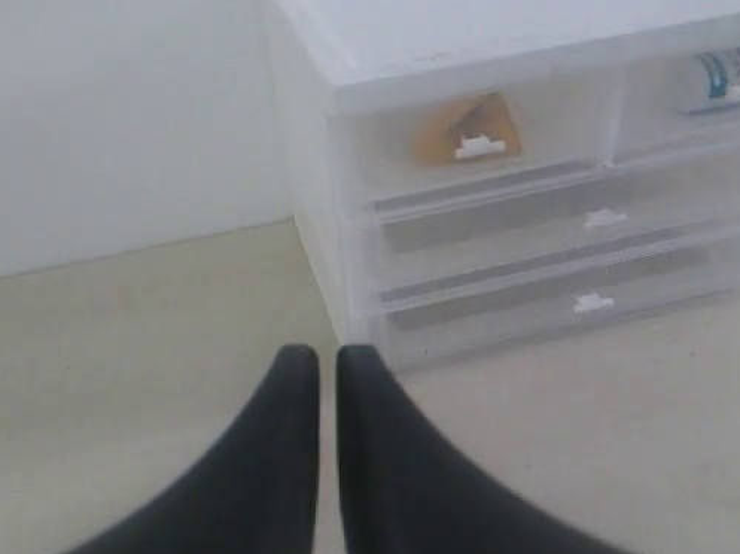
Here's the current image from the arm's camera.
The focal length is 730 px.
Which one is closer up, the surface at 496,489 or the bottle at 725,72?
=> surface at 496,489
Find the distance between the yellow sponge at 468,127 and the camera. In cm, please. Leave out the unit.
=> 44.7
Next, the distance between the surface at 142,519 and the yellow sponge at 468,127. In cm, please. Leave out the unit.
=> 40.6
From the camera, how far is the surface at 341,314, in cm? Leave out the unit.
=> 52.7
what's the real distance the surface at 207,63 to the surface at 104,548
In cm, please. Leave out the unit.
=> 60.1
